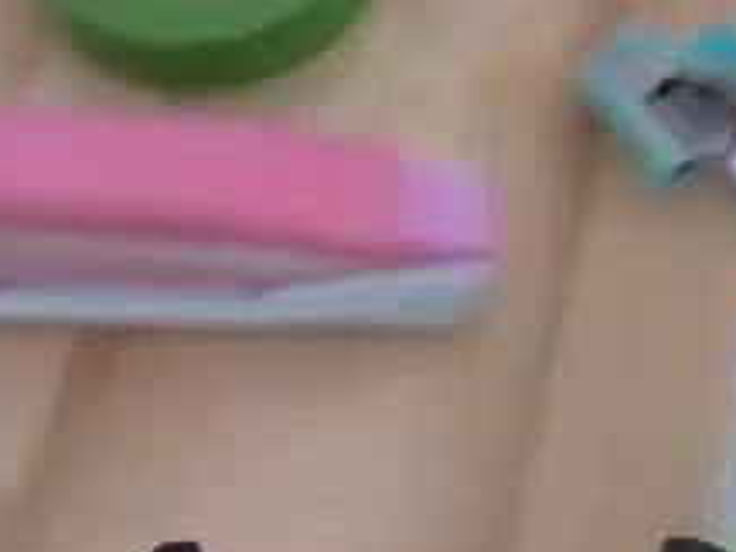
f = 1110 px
Is the point at (604, 264) less than 8.6 inches from the camera?
A. No
B. Yes
A
How far from the camera would you say the point at (383, 386) is?
A. 17.8 inches
B. 25.6 inches
C. 12.4 inches
D. 36.7 inches
C
What's the distance from my viewpoint to the point at (669, 35)?
A. 9.4 inches
B. 13.5 inches
C. 6.5 inches
D. 19.3 inches
B
How far is the point at (383, 543) located from the point at (383, 386)?
A. 2.5 inches
B. 3.5 inches
C. 4.9 inches
D. 1.8 inches
D
